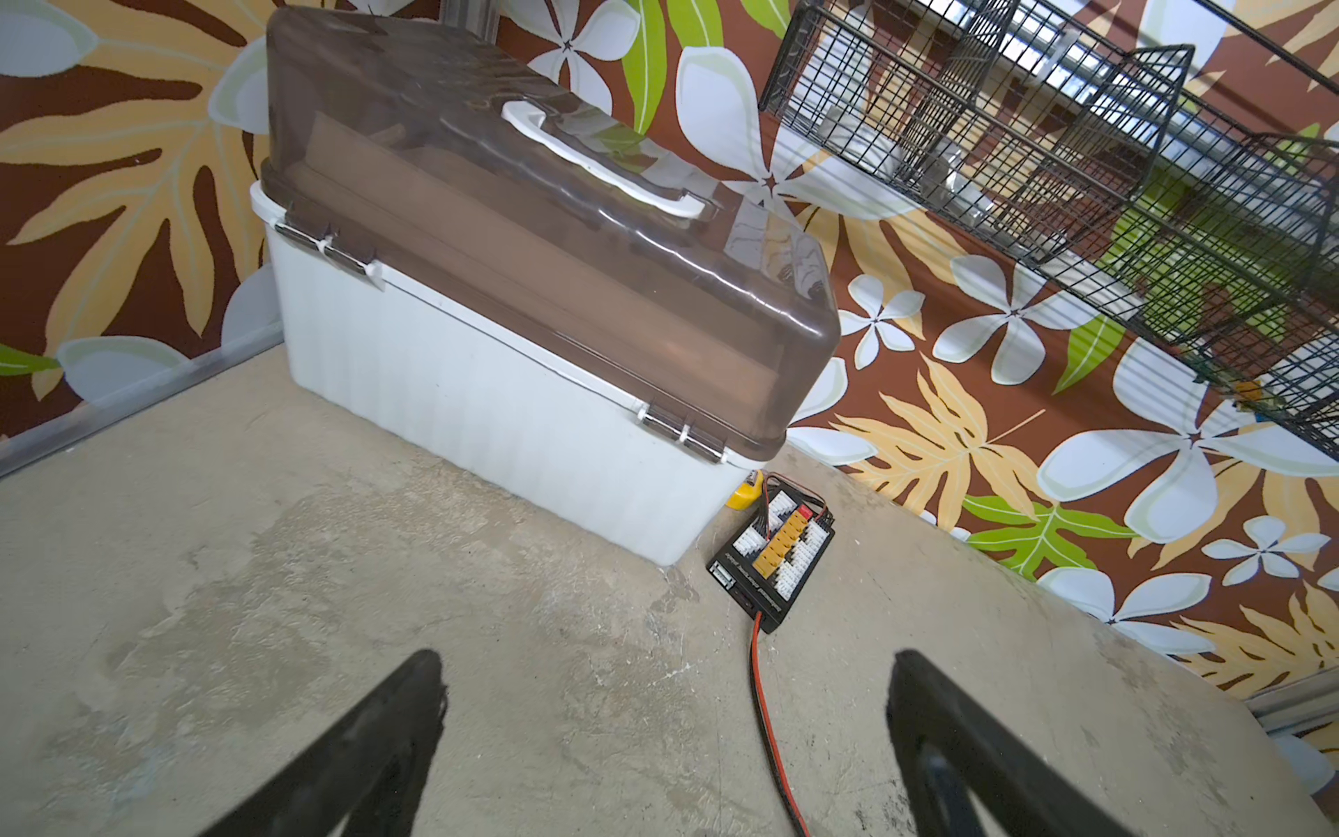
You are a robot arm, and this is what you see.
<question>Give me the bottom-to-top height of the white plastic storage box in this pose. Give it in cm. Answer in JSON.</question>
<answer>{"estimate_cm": 22}</answer>
